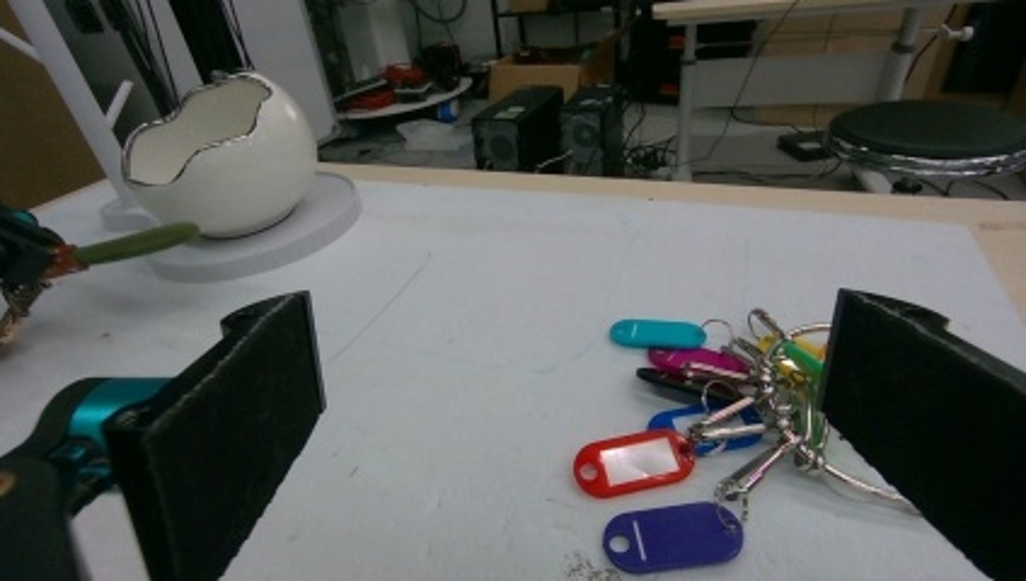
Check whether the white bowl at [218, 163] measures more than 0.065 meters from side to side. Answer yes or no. Yes
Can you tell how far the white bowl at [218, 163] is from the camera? About 0.340 meters
